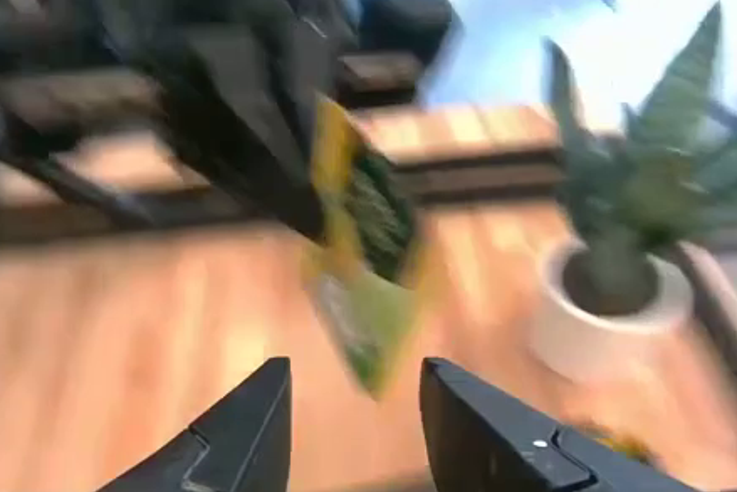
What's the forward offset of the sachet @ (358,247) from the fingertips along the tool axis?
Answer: ~6.3 centimetres
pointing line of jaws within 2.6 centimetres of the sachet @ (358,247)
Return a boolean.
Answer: true
